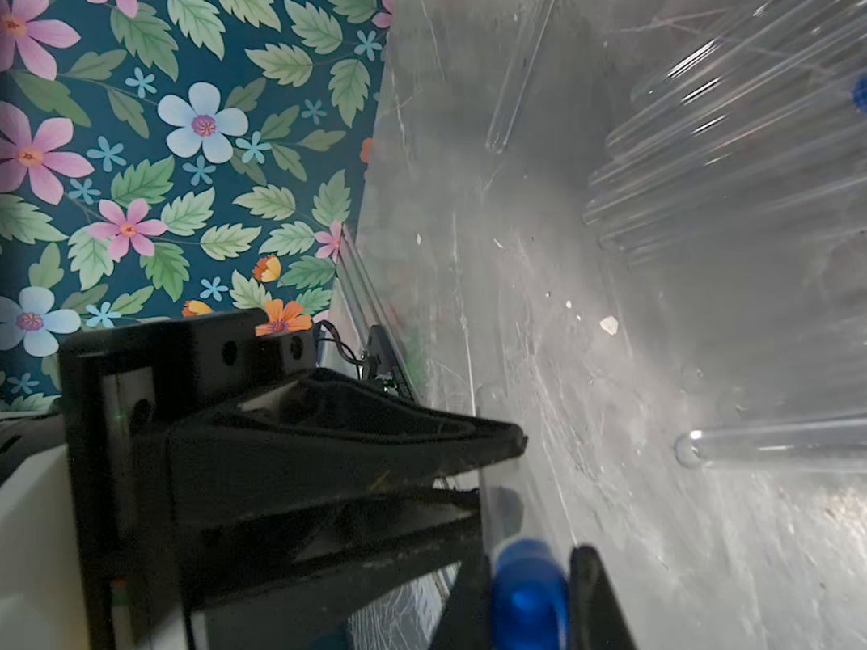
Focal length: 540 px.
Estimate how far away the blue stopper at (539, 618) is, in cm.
7.7
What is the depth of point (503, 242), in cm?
36.2
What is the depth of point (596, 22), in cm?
28.9
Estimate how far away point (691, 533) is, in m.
0.221
